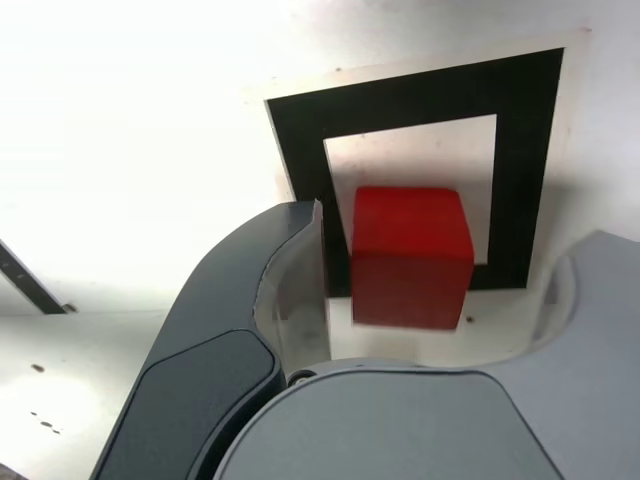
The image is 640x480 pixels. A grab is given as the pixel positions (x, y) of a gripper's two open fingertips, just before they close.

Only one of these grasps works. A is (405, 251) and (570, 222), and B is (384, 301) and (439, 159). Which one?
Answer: B

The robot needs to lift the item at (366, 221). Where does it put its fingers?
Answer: [[328, 239], [483, 242]]

